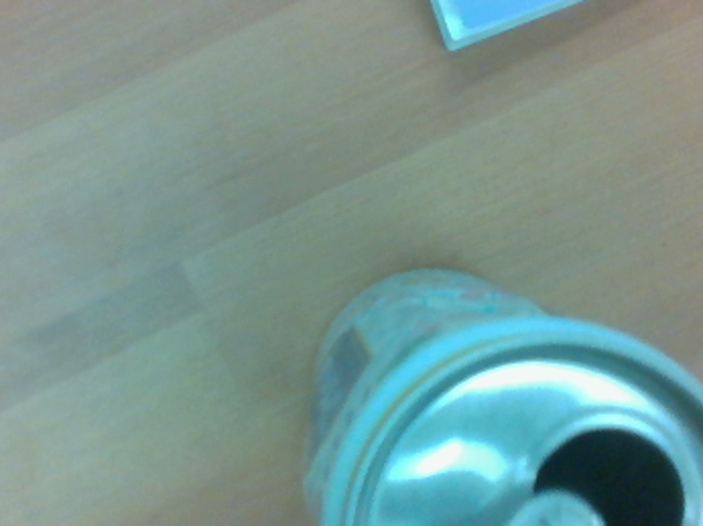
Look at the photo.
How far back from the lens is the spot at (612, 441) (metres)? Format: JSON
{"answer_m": 0.203}

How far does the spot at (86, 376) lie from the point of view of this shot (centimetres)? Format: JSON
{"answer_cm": 29.3}

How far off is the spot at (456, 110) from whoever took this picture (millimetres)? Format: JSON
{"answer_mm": 300}

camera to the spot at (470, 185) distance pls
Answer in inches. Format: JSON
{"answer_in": 11.8}

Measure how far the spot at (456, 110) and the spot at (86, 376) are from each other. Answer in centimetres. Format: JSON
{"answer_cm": 11.0}

